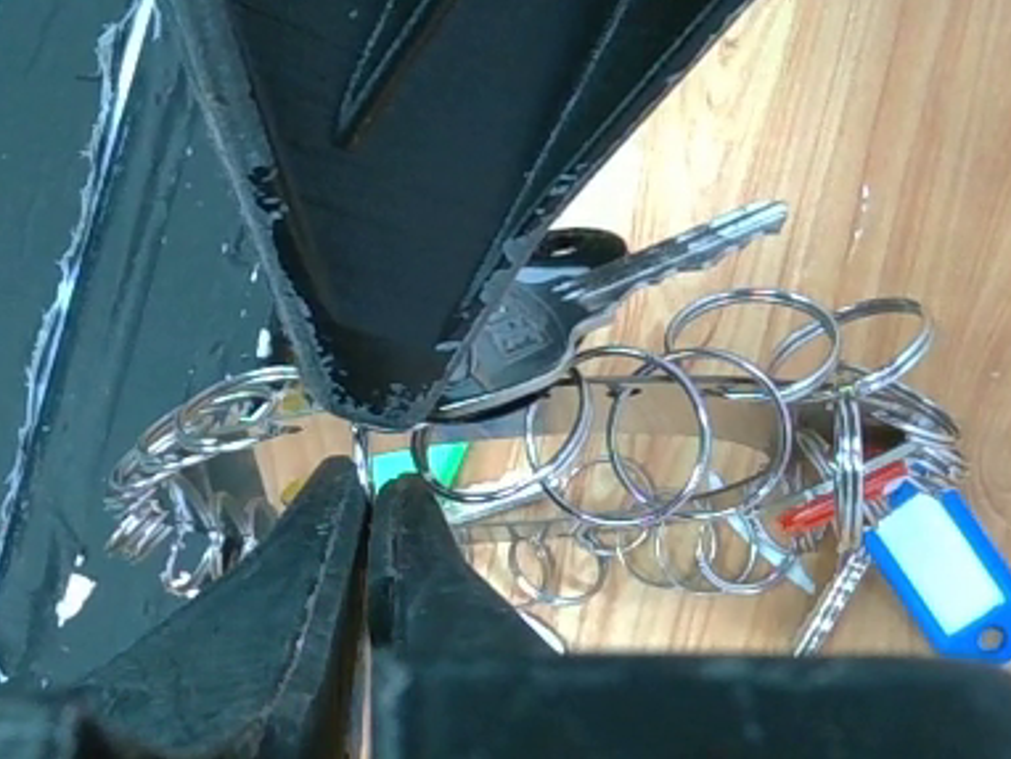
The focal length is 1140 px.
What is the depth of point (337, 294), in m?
0.11
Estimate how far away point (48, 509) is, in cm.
31.4
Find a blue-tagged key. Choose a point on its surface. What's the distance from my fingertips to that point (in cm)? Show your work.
Where the fingertips would meet: pixel (374, 493), depth ≈ 14.9 cm
Blue-tagged key: pixel (940, 561), depth ≈ 23.8 cm
Forward = object depth − fingertip depth = 23.8 − 14.9 = 8.9 cm
Right of the fingertips ≈ 11.5 cm
Down from the fingertips ≈ 2.5 cm
Distance = √(forward² + right² + down²) = √(8.9² + 11.5² + 2.5²) = 14.8 cm
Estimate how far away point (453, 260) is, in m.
0.12
